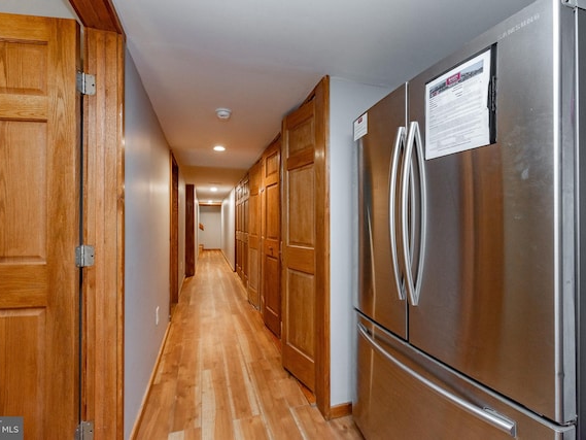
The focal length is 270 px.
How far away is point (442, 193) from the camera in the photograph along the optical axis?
1.00m

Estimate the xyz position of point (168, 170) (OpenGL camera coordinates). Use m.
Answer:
(-1.39, 0.55, -2.96)

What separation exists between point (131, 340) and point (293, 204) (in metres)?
1.40

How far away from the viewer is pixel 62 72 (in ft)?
3.76

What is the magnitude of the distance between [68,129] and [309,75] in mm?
1336

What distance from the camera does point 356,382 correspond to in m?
1.57

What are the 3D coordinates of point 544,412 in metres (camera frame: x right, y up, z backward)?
(0.66, -0.51, -0.75)

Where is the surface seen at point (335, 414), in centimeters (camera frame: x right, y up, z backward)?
(26, -122, -173)

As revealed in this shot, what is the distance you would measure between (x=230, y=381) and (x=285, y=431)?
643 millimetres

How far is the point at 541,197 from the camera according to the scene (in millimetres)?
745

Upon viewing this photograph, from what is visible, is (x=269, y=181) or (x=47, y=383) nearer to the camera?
(x=47, y=383)

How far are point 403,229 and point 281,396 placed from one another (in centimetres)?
154

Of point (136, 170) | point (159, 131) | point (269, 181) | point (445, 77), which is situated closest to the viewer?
point (445, 77)

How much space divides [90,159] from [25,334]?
80cm

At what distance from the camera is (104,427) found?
122 cm

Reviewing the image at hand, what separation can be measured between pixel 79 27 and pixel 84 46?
0.08 meters

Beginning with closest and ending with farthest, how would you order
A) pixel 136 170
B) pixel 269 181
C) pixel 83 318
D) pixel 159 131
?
pixel 83 318 < pixel 136 170 < pixel 159 131 < pixel 269 181

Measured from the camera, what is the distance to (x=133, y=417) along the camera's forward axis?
1.49 meters

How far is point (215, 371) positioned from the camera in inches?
87.0

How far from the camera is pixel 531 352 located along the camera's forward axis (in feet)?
2.52

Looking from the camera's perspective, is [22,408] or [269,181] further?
[269,181]

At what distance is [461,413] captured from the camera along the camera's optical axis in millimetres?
940

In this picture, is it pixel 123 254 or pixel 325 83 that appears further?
pixel 325 83
